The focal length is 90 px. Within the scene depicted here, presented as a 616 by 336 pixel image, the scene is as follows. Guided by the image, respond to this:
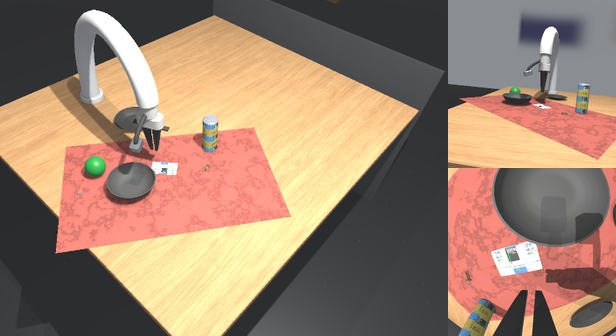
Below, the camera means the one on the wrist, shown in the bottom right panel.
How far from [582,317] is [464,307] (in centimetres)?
43.9

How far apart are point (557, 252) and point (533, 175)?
133 mm

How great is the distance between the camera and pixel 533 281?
175 millimetres

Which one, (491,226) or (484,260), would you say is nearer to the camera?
(491,226)

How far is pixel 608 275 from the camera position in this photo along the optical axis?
0.15m

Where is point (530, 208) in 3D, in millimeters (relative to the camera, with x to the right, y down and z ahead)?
(-3, -64, 127)

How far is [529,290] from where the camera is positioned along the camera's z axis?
18.3cm

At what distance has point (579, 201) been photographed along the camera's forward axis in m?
0.11

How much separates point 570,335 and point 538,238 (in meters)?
0.45

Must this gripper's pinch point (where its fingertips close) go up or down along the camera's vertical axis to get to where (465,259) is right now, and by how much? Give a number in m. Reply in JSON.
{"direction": "up", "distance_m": 0.030}

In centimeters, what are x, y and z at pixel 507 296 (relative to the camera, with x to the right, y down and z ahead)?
(-6.0, 10.3, 19.8)

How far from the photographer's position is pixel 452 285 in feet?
0.75

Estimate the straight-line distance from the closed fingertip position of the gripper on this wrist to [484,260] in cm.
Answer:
12.3

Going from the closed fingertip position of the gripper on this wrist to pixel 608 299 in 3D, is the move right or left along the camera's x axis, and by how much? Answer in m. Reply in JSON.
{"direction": "right", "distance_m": 0.219}

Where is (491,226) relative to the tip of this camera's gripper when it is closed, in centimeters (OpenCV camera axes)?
(-7.0, -8.9, 4.7)

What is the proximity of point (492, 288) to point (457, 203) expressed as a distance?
0.21 meters

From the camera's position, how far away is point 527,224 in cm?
12.2

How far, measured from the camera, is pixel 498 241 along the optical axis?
0.508ft

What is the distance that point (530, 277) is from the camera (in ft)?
0.56

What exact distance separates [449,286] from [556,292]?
369 millimetres

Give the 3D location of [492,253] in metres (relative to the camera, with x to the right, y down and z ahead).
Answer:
(-0.074, 0.003, 0.163)

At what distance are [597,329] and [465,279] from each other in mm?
583

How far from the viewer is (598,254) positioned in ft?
0.46

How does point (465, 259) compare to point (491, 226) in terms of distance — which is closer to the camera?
point (491, 226)
